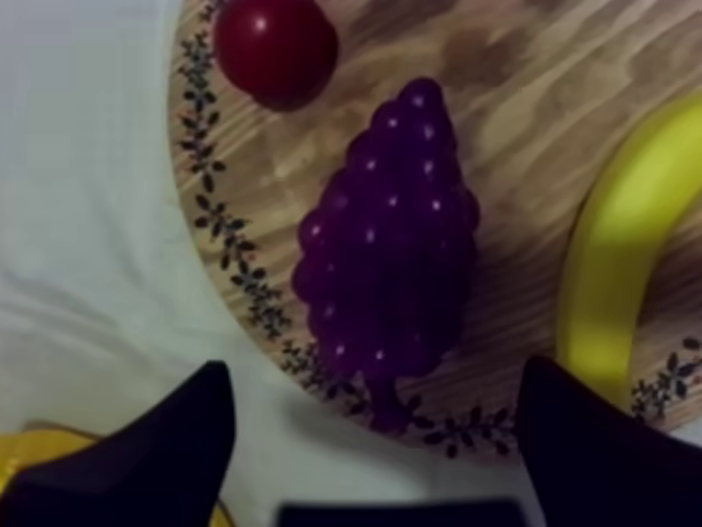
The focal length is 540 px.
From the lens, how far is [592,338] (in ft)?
0.59

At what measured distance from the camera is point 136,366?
1.072 feet

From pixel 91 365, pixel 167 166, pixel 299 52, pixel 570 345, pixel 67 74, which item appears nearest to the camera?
pixel 570 345

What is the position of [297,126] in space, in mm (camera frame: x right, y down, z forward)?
(-25, -64, 250)

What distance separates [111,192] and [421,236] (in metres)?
0.21

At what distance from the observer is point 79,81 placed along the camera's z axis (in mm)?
307

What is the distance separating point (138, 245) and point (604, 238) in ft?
0.83

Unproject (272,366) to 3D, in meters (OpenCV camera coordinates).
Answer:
(-0.042, 0.055, 0.284)

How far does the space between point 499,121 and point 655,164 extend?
7.2 centimetres

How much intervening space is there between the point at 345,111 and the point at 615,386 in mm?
164

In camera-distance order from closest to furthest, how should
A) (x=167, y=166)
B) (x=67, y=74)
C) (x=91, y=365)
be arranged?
1. (x=167, y=166)
2. (x=67, y=74)
3. (x=91, y=365)

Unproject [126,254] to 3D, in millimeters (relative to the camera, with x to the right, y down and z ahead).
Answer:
(-137, -6, 312)

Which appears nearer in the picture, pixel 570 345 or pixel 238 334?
pixel 570 345

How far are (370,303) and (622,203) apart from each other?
0.319ft

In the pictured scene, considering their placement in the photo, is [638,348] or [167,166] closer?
[638,348]

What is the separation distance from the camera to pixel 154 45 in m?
0.28

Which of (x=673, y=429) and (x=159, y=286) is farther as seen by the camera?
(x=159, y=286)

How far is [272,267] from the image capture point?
263 millimetres

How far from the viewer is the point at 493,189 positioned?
22.2 centimetres

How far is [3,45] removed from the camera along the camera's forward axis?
13.19 inches

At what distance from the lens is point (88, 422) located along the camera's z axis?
36.2cm

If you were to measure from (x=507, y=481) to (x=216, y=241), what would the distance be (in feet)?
0.62

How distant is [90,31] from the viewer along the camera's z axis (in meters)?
0.30
